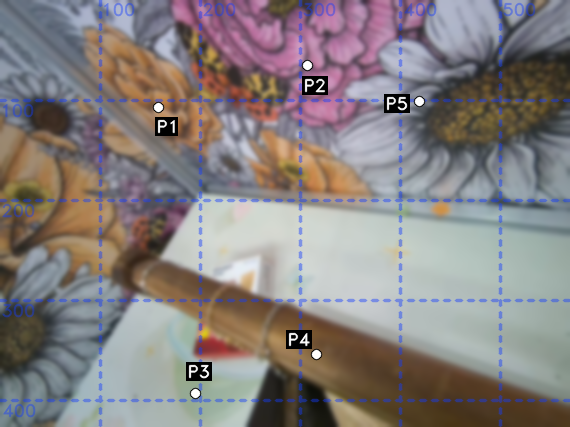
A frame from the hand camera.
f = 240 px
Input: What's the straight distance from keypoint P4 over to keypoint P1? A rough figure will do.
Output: 536 mm.
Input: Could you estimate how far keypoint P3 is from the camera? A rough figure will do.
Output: 356 mm.
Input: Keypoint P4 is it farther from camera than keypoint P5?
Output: No.
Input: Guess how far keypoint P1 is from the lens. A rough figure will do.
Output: 479 mm.
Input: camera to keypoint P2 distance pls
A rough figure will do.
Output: 269 mm.
